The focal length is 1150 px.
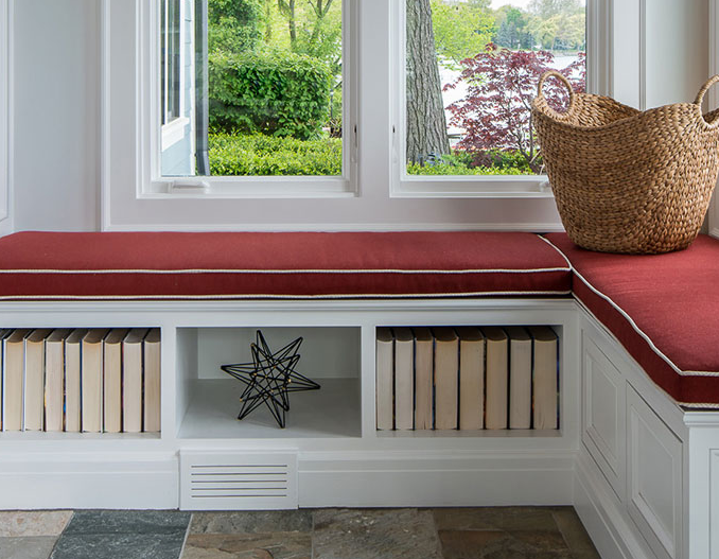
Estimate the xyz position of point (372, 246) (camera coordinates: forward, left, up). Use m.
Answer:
(3.20, -0.04, 0.09)

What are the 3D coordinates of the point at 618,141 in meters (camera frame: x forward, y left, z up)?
(2.95, -0.65, 0.35)

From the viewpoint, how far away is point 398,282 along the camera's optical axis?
300cm

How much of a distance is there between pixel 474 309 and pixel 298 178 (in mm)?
890

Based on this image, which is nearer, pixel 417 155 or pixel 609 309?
pixel 609 309

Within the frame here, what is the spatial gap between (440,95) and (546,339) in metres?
0.96

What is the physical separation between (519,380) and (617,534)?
0.64m

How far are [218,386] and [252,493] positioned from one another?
602 millimetres

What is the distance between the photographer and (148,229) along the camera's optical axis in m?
3.57

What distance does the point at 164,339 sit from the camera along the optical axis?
3028 millimetres

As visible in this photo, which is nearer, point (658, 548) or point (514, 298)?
point (658, 548)

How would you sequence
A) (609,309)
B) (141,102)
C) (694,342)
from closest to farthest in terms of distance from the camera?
(694,342) < (609,309) < (141,102)

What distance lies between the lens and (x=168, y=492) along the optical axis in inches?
119

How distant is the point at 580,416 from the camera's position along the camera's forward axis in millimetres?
3062

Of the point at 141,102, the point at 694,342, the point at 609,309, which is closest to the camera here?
the point at 694,342

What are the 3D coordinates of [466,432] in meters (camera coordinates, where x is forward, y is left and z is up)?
(3.12, -0.29, -0.41)

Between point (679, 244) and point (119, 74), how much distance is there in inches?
68.3

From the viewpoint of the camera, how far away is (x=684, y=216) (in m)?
3.04

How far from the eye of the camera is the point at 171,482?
9.92 ft

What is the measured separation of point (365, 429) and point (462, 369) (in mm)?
309

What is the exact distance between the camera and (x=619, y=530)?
2.57 metres

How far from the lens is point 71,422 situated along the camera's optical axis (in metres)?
3.11

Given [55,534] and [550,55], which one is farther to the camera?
[550,55]
